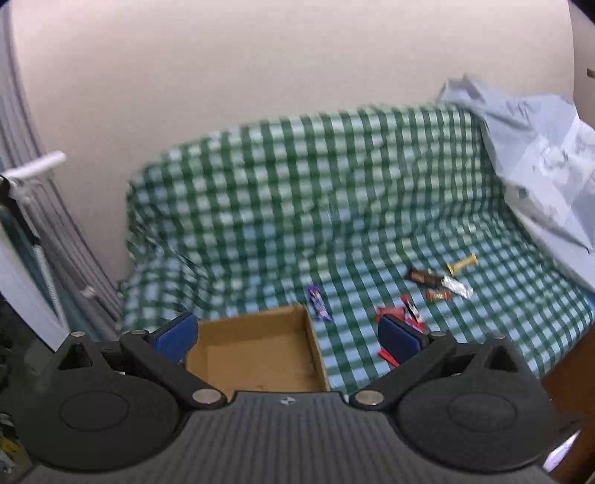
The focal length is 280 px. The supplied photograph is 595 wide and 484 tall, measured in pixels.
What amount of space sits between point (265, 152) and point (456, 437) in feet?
2.525

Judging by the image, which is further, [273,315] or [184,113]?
[184,113]

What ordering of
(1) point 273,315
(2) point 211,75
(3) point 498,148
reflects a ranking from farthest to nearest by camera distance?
(3) point 498,148 → (2) point 211,75 → (1) point 273,315

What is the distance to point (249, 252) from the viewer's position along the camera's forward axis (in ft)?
2.761

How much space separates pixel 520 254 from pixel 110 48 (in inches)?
61.04

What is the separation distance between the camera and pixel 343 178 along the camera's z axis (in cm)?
79.1

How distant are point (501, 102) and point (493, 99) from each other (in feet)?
0.188

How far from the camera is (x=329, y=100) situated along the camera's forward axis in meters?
0.802

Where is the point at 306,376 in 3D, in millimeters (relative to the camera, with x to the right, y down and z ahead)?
(37, 292, 585)

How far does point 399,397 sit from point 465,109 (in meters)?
1.083

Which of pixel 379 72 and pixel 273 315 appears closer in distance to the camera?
pixel 273 315

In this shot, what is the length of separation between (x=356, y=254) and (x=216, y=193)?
18.49 inches

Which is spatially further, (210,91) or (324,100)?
(324,100)

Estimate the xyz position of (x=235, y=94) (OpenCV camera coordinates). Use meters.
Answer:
(-0.165, -0.471, 0.742)

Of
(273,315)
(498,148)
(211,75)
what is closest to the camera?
(273,315)

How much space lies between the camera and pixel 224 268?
86.0 cm

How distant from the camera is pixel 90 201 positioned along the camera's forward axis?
84.5cm

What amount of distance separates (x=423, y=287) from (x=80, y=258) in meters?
1.208

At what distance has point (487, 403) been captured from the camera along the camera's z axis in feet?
0.152

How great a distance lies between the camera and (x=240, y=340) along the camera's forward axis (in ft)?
2.213

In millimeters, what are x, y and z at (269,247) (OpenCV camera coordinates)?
(-61, -4, 841)

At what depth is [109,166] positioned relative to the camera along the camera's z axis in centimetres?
78.7

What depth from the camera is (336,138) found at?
747 millimetres
